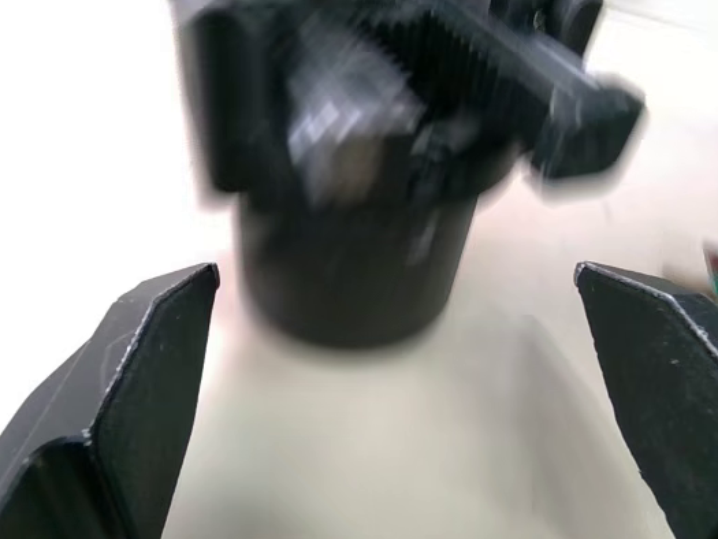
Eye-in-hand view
Query: What is the distance between the point at [309, 323] and the point at [472, 64], measured point to point? I need it in centimeters. Format: JSON
Result: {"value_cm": 5.8}
Query: What is the distance between the point at [680, 432] and the point at [188, 333], measured point to point? I need it in centimeters. Format: JSON
Result: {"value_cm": 7.1}
Query: What is the distance between the point at [394, 238] and the point at [561, 38], measured point to point? I need it in centimeters. Format: JSON
Result: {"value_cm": 3.9}
Query: How far does the camera sit from the point at [309, 323]? I need it in centimeters. Format: JSON
Result: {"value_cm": 10.8}
Query: which one closer to camera, the point at [227, 375] or the point at [561, 38]? Format: JSON
Result: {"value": "point at [561, 38]"}
Query: How far does the camera sit from the point at [680, 432]? I need it in centimeters. Format: JSON
Result: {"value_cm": 7.1}
Query: Camera distance of the point at [472, 64]? I need it in centimeters. Format: JSON
Result: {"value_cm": 7.3}
